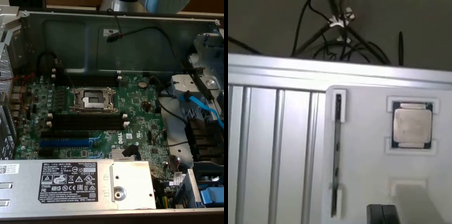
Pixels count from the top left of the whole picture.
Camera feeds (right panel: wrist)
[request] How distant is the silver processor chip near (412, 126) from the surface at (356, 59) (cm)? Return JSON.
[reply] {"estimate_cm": 77.2}
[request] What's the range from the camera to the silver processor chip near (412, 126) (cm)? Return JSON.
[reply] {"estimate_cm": 33.7}
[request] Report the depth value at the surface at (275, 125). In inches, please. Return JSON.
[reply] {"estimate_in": 14.5}
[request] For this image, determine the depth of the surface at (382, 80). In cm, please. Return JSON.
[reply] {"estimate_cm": 35.9}
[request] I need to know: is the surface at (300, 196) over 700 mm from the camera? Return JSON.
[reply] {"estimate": false}
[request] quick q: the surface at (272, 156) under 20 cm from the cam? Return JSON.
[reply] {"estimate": false}
